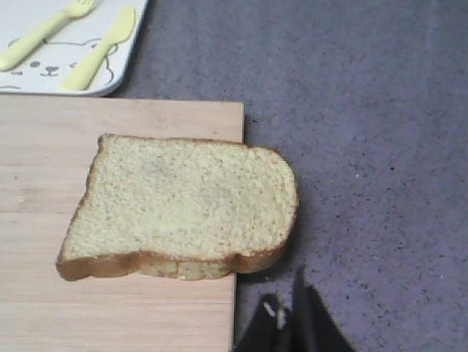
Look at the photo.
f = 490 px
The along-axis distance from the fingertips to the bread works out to 20.1 centimetres.
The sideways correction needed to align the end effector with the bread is 6.7 centimetres to the left.
